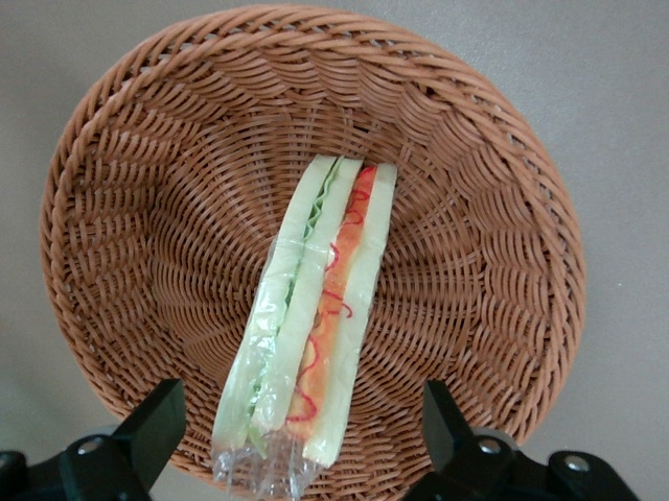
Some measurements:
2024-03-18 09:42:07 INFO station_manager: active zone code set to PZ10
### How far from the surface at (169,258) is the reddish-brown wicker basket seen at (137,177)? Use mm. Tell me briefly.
approx 55 millimeters

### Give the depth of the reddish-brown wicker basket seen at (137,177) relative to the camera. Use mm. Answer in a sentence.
It's 240 millimeters away.

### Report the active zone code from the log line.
The active zone code is PZ10.

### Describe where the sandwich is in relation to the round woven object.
The sandwich is in the wicker basket.

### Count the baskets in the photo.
One basket

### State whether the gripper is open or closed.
The gripper is open.

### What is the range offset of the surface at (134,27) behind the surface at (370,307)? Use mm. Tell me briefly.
58 millimeters farther.

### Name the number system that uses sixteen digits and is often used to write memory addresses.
Hexadecimal

